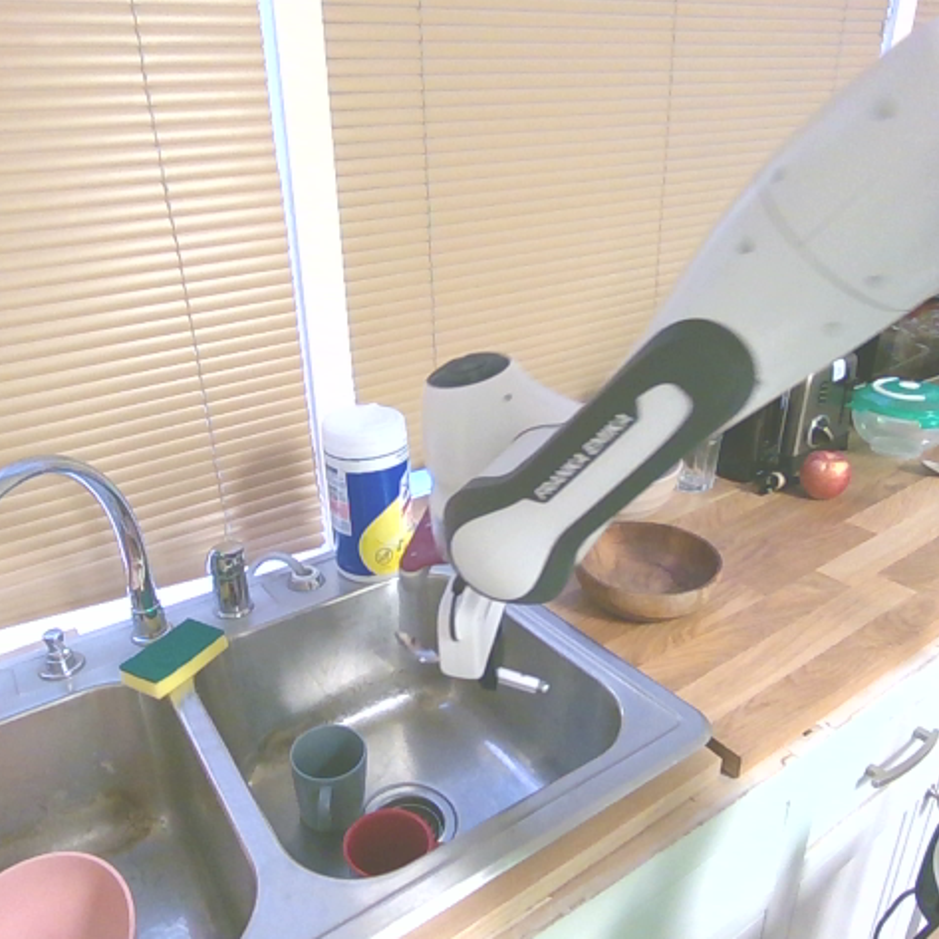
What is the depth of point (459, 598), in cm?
65.2
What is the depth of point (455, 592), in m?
0.644
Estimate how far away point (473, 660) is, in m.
0.664
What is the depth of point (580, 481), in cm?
48.6
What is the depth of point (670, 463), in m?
0.457
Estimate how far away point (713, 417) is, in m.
0.434
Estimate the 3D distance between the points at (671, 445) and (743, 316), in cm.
8.0
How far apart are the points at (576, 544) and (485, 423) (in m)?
0.141
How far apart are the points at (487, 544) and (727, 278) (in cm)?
22.3
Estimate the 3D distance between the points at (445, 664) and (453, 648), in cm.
2.1
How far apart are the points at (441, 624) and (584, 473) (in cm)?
23.4
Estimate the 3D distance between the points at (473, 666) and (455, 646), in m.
0.024
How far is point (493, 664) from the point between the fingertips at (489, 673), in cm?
3.3
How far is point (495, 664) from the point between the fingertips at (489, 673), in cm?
3.5
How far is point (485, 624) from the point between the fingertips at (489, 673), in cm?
14.9
